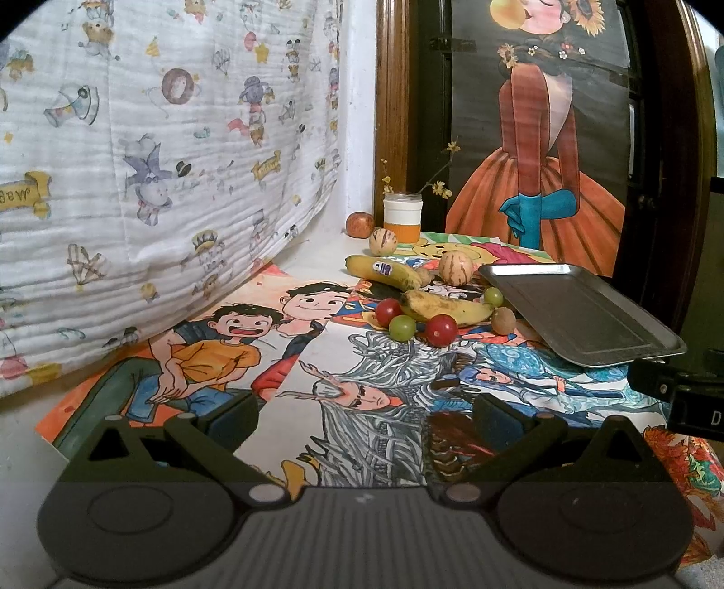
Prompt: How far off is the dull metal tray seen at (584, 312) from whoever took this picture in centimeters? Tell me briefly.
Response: Looks like 37.7 cm.

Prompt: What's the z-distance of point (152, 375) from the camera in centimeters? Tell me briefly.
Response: Close to 22.5 cm.

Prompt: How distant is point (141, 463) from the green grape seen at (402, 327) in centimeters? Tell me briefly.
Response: Around 26.2 cm.

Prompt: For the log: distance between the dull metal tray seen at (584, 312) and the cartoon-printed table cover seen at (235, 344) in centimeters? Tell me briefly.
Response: Roughly 41.9 cm in a straight line.

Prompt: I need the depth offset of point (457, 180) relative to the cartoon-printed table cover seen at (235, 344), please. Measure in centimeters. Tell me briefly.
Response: Roughly 61.4 cm farther from the camera.

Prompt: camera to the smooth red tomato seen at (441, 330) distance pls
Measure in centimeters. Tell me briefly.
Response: Roughly 29.6 cm from the viewpoint.

